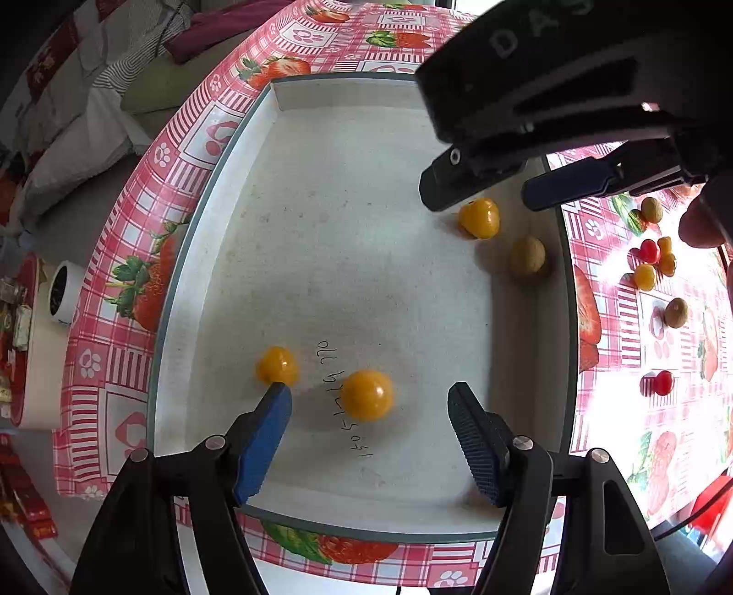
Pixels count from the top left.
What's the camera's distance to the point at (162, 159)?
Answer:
0.143 metres.
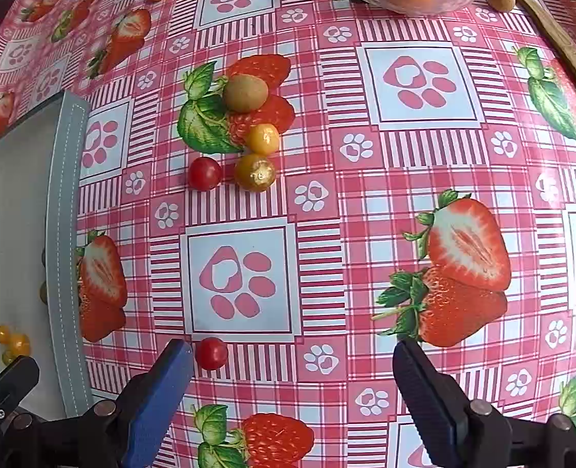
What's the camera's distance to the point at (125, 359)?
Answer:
0.199 metres.
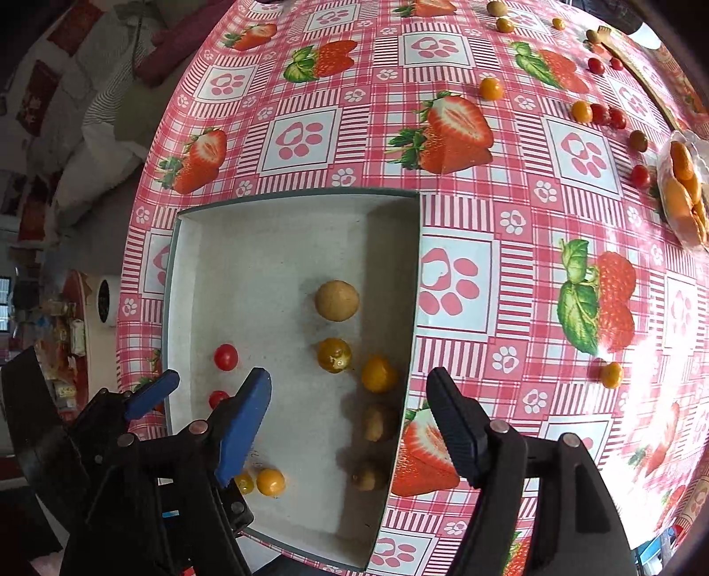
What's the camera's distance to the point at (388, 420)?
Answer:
0.154 metres.
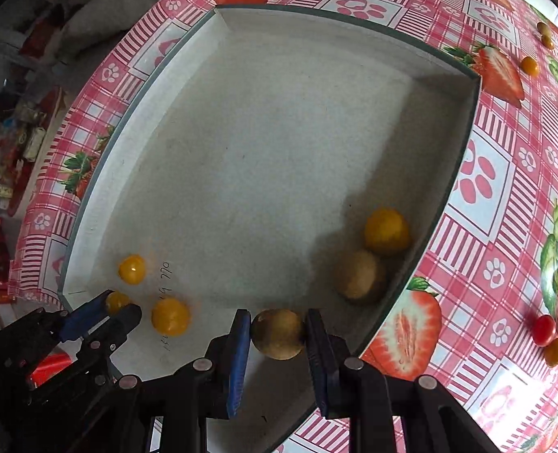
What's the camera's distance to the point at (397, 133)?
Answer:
0.132 metres.
